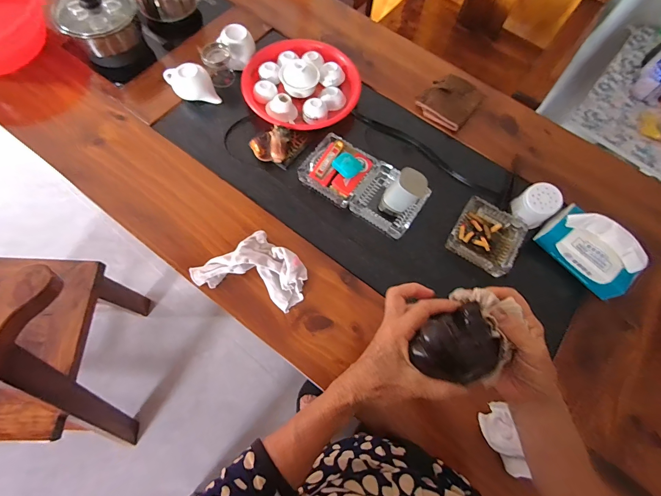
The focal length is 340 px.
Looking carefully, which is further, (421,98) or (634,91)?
(634,91)

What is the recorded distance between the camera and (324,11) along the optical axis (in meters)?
0.881

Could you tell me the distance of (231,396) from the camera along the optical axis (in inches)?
47.41

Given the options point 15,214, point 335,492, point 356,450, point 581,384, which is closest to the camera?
point 335,492

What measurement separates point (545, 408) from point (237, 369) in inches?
43.16

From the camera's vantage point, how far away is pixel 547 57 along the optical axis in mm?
1037

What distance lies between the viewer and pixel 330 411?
31.4 centimetres

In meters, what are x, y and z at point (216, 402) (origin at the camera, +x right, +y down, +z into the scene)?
(-0.408, 0.552, 1.194)

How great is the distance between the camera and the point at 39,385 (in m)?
0.706

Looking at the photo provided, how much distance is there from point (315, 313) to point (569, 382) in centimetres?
45.0

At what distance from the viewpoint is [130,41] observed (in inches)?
29.77

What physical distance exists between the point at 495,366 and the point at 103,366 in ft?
4.245

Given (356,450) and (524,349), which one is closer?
(524,349)

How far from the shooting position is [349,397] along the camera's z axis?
12.32 inches

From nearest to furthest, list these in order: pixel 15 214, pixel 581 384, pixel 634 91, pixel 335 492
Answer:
pixel 335 492, pixel 581 384, pixel 634 91, pixel 15 214

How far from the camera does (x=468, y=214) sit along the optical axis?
66.2 cm

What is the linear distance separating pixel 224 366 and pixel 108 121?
0.885 m

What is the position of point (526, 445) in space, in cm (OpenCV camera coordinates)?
(21.0, 21.2, 35.8)

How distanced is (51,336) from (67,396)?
17.9 centimetres

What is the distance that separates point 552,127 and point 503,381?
661mm

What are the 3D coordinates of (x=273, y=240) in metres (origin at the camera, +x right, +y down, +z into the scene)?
(-0.108, -0.014, 0.632)

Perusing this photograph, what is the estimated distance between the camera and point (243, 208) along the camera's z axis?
652 mm

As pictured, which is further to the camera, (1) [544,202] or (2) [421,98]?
(2) [421,98]
